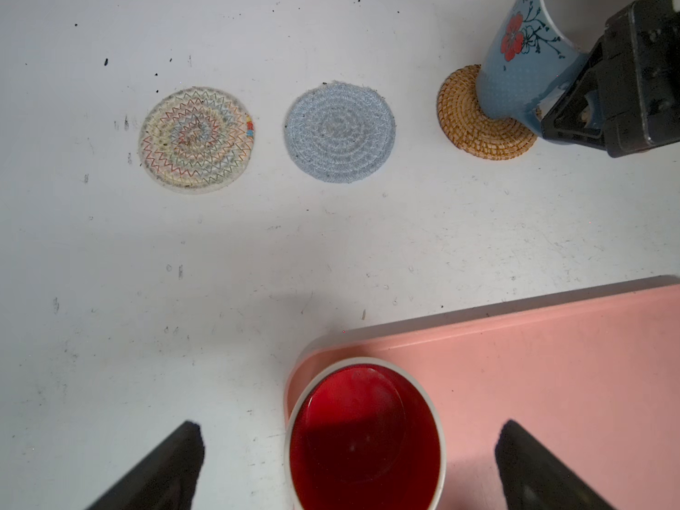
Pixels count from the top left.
### open gripper how much for the grey-blue coaster at (341, 121)? No need to be exact.
Measured across, the grey-blue coaster at (341, 121) comes to 11 centimeters.

### depth of the grey-blue coaster at (341, 121)
No need to be exact.
Seen from the camera, the grey-blue coaster at (341, 121) lies at a depth of 30 centimeters.

### hey which is further back, the beige woven coaster at (497, 140) or the light blue cup
Of the beige woven coaster at (497, 140) and the light blue cup, the one farther from the camera is the beige woven coaster.

